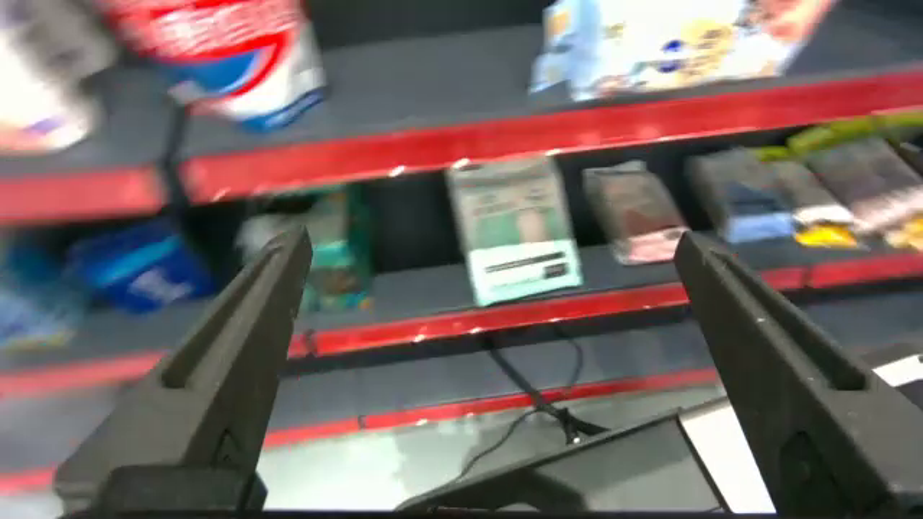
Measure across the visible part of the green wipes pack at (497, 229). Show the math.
Physical size ~ 18.1 cm
Endpoints: (460, 238), (567, 215)
Size in pixels = sqrt((567 - 460)**2 + (238 - 215)**2) = 109 px
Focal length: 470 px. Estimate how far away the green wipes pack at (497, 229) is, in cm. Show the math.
Distance from the camera = focal length * physical size / size in pixels = 470 * 18.1 / 109 = 78.0 cm
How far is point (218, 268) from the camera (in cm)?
85.7
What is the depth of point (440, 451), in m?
1.208
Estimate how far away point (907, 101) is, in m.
0.465
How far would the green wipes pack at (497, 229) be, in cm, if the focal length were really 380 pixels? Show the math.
Distance from the camera = focal length * physical size / size in pixels = 380 * 18.1 / 109 = 63.1 cm
